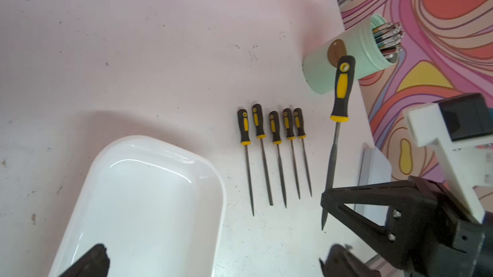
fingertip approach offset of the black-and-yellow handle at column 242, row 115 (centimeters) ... 31.1
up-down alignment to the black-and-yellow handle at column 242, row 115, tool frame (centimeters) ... down 7.3
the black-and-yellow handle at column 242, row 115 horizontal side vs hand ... right
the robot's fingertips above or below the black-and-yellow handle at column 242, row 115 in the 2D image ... below
